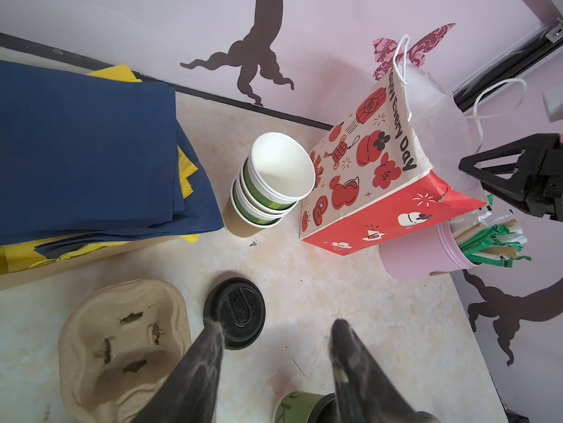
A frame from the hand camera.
Say whether the arm needs to shift left or right to align with the black lid at (234, 303).

left

Determine the axial distance between the fingertips and the black lid at (234, 303). Answer in cm. No need to be exact.

18

